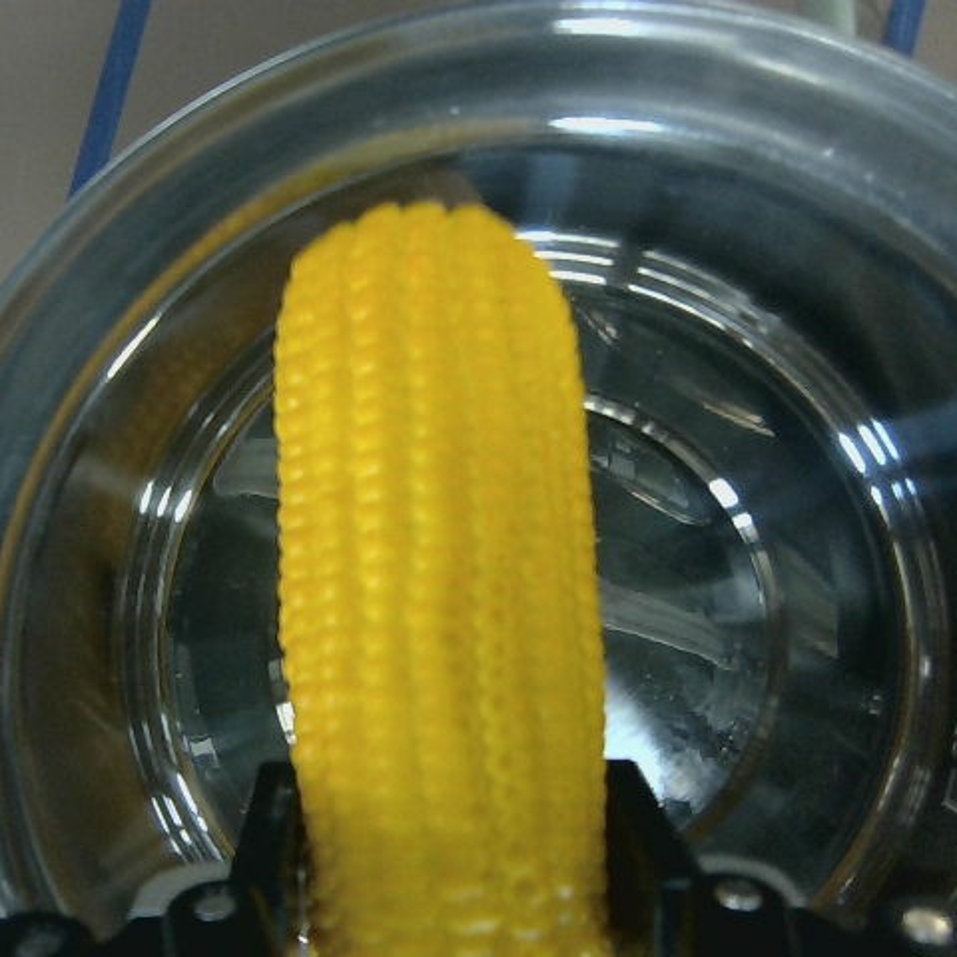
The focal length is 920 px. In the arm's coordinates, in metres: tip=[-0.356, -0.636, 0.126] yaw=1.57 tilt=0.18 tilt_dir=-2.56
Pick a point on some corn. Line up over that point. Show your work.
Corn: pixel (439, 629)
Spot straight below the gripper: (443, 812)
Gap right in the picture ≈ 0.001 m
Gap up in the picture ≈ 0.035 m
Picture right, in the arm's axes = (cos(yaw), sin(yaw)) = (cos(1.57), sin(1.57)) = (0.001, 1.000)
Picture up, in the arm's axes = (-sin(yaw), cos(yaw)) = (-1.000, 0.001)
Move = gap right × picture right + gap up × picture up = 0.001 × (0.001, 1.000) + 0.035 × (-1.000, 0.001) = (-0.035, 0.001) m
Goal = tip + move = (-0.356, -0.636) + (-0.035, 0.001) = (-0.391, -0.635) m
Distance to move = √((-0.035)² + 0.001²) = 0.035 m
Already lined up (within 0.02 m)? 0.035 ≥ 0.02, so no
